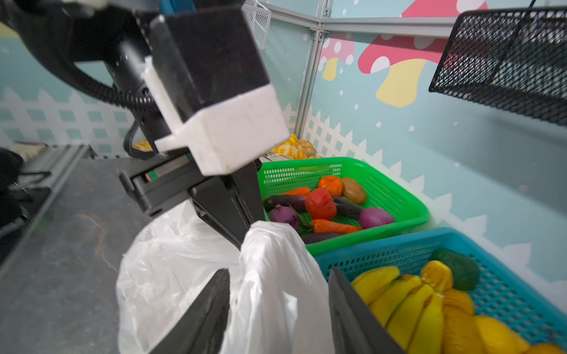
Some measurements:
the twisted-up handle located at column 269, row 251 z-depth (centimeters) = 11.3
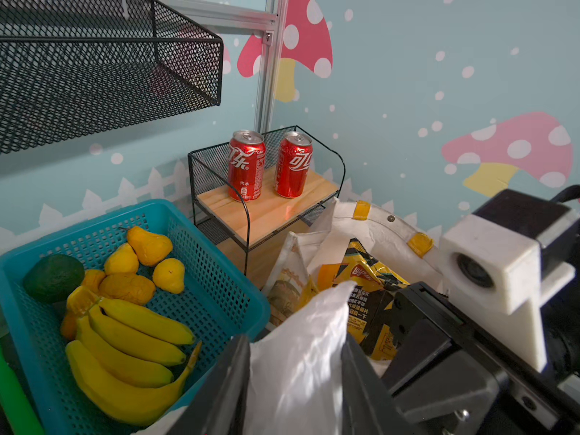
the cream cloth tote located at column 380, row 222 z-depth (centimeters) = 49.3
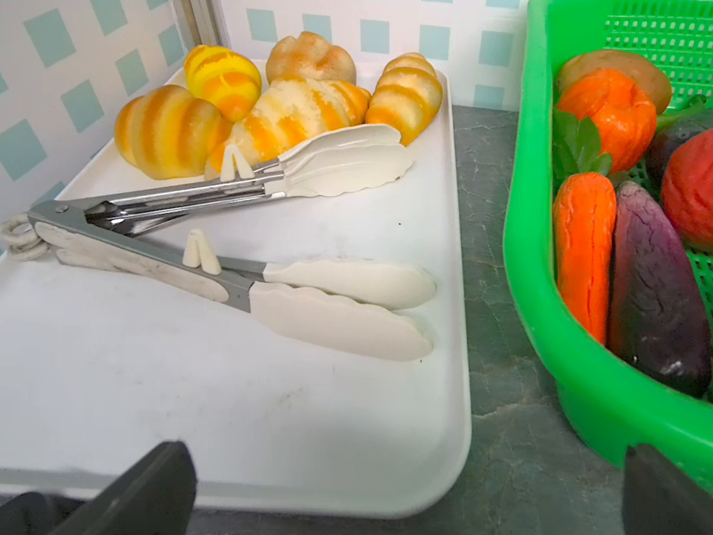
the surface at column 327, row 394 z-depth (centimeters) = 21.9
